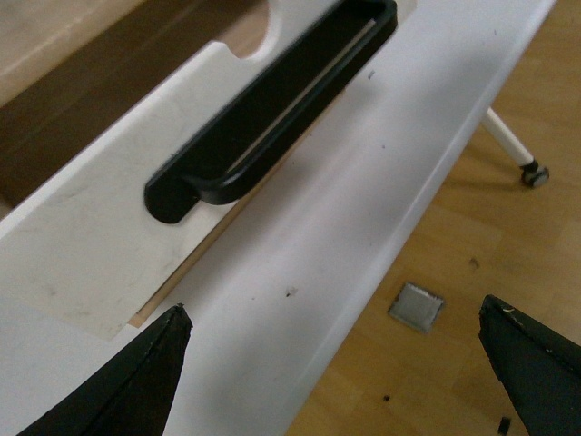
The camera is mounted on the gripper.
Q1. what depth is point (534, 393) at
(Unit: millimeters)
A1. approximately 81 mm

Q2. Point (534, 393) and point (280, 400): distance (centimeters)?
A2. approximately 20.9 cm

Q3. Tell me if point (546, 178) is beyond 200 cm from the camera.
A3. no

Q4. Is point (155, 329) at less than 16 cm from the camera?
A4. yes

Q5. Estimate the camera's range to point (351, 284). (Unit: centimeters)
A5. approximately 29.5 cm

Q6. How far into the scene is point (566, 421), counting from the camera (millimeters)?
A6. approximately 73 mm

